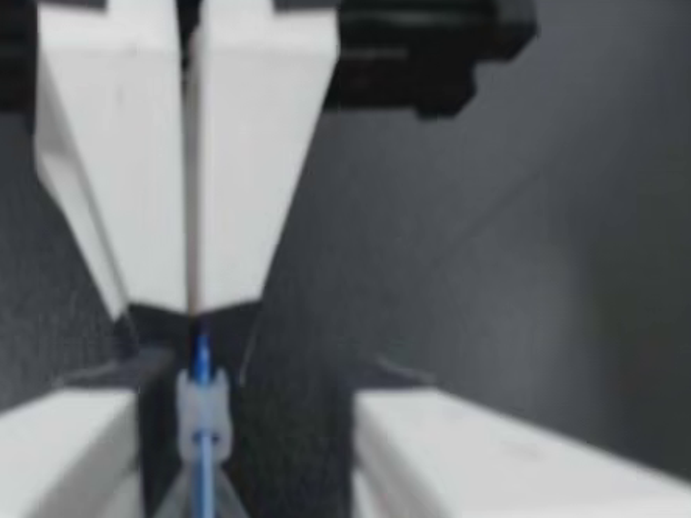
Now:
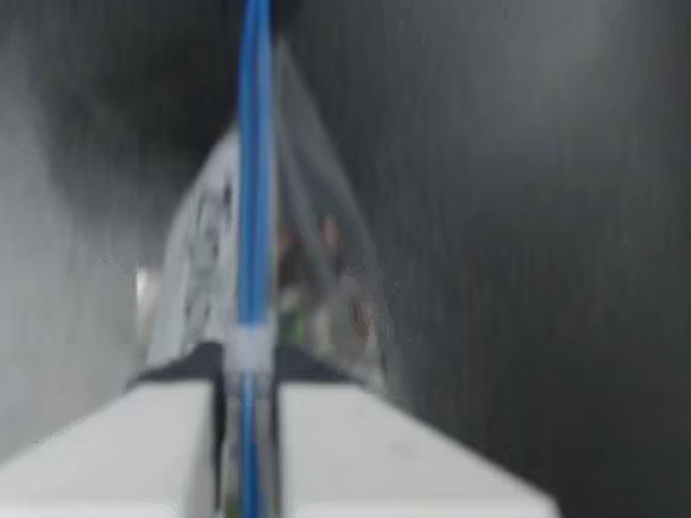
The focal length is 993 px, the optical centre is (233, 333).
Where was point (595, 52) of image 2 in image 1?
[530, 412]
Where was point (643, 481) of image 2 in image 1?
out of view
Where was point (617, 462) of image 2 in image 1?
out of view
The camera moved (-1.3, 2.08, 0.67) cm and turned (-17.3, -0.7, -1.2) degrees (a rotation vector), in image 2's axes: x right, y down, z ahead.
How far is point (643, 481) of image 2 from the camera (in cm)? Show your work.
In image 1: out of view, so can't triangulate
Estimated depth ≈ 30.3 cm
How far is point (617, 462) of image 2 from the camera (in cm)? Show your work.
In image 1: out of view, so can't triangulate
Estimated depth ≈ 30.4 cm
